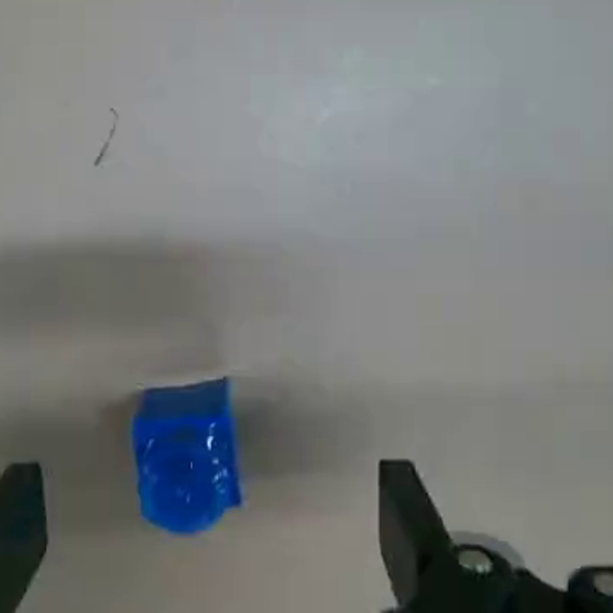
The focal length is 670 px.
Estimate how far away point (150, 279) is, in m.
0.23
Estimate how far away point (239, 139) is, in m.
0.23
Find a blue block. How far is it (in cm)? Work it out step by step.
Pixel: (184, 455)
Edge pixels: (136, 463), (236, 452)
Size in pixels = √((236 - 136)² + (463 - 452)²) = 101 px
True size ≈ 3.0 cm
Depth = focal length × true size / size in pixels = 670 × 3.0 / 101 = 19.9 cm
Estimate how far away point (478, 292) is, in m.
0.24
